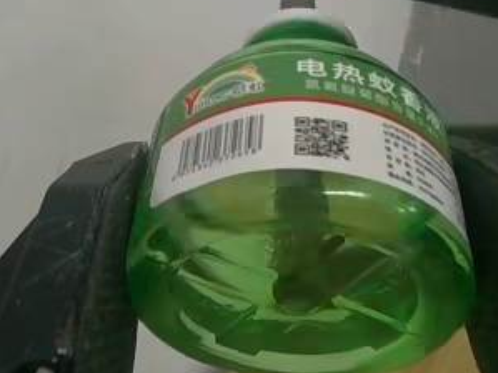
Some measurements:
The real-world width of the green bottle at 303,207 is close to 0.048 metres.
Measured from the camera, the green bottle at 303,207 is 0.070 metres away.
